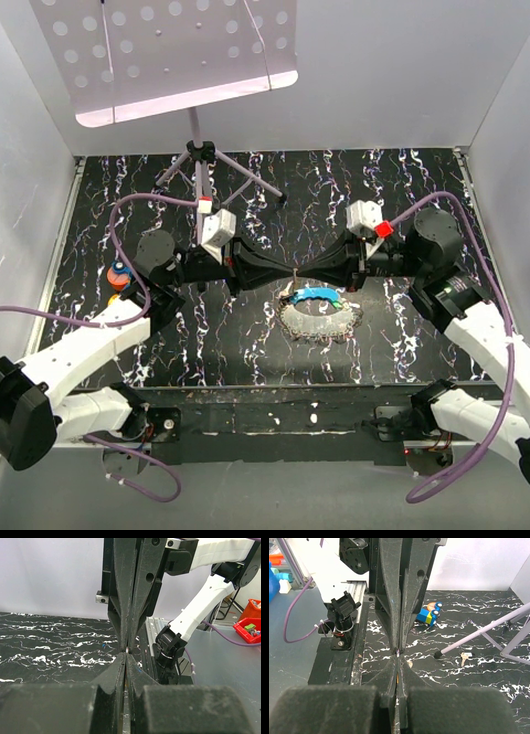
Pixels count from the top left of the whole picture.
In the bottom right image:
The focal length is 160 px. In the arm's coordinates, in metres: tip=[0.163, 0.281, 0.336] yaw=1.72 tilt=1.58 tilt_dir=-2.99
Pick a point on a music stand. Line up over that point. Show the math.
Music stand: pixel (481, 633)
Going straight down, the gripper lands at: (393, 731)
Error right in the image ≈ 0.231 m
Error up in the image ≈ 0.210 m
Image right, in the arm's axes = (cos(yaw), sin(yaw)) = (cos(1.72), sin(1.72)) = (-0.149, 0.989)
Image up, in the arm's axes = (-sin(yaw), cos(yaw)) = (-0.989, -0.149)
Move = error right × image right + error up × image up = 0.231 × (-0.149, 0.989) + 0.210 × (-0.989, -0.149) = (-0.242, 0.197) m
Target = tip + move = (0.163, 0.281) + (-0.242, 0.197) = (-0.079, 0.478) m
Length of the move = √((-0.242)² + 0.197²) = 0.312 m
Lined up already (within 0.02 m)? 0.312 ≥ 0.02, so no
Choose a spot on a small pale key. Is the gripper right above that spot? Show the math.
Small pale key: pixel (464, 657)
Going straight down, the gripper lands at: (393, 731)
Error right in the image ≈ 0.233 m
Error up in the image ≈ 0.218 m
Image right, in the arm's axes = (cos(yaw), sin(yaw)) = (cos(1.72), sin(1.72)) = (-0.149, 0.989)
Image up, in the arm's axes = (-sin(yaw), cos(yaw)) = (-0.989, -0.149)
Move = error right × image right + error up × image up = 0.233 × (-0.149, 0.989) + 0.218 × (-0.989, -0.149) = (-0.250, 0.198) m
Target = tip + move = (0.163, 0.281) + (-0.250, 0.198) = (-0.087, 0.479) m
Length of the move = √((-0.250)² + 0.198²) = 0.319 m
Lined up (within 0.02 m)? 0.319 ≥ 0.02, so no
